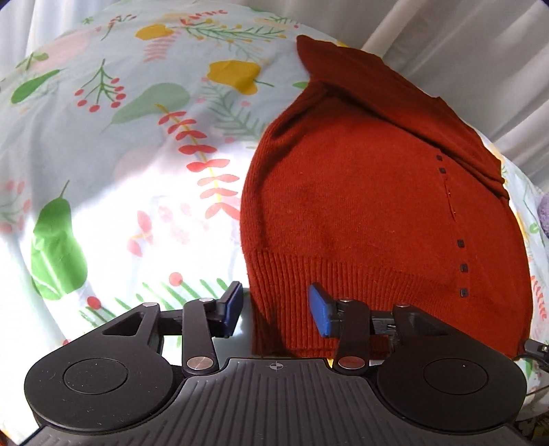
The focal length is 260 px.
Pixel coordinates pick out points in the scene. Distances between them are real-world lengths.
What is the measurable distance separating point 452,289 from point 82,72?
498 mm

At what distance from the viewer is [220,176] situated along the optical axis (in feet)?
0.66

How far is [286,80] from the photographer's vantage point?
29.3 centimetres

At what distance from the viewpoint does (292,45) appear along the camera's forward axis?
35.3 cm

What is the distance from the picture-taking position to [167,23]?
0.30 meters

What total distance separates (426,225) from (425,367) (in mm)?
217

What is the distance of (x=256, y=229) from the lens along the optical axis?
0.18 m

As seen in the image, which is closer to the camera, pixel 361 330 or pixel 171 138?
pixel 361 330

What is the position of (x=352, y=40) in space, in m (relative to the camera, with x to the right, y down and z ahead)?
(0.172, -0.412, 0.437)

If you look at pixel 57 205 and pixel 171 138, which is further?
pixel 171 138

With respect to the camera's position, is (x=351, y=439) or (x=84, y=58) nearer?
(x=351, y=439)

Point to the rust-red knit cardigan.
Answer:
[377,205]

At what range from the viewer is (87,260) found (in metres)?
0.14

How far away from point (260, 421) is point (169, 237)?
0.480ft

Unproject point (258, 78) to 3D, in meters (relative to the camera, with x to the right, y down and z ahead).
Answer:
(-0.019, -0.185, 0.279)

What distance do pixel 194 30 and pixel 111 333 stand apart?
16.86 inches

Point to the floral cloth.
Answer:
(137, 154)

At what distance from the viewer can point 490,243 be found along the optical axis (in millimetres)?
267

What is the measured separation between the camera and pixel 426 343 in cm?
6.3
